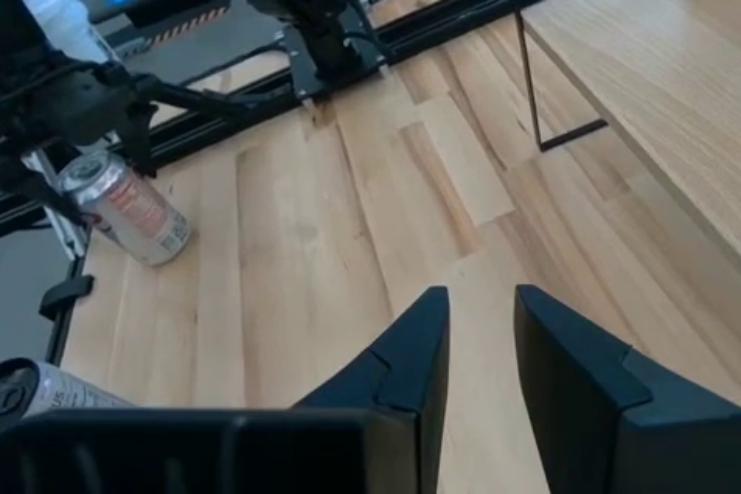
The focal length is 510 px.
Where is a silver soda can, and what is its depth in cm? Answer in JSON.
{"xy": [126, 208], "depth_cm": 49.0}
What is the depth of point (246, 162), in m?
0.621
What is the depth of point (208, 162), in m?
0.643
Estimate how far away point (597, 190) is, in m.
0.451
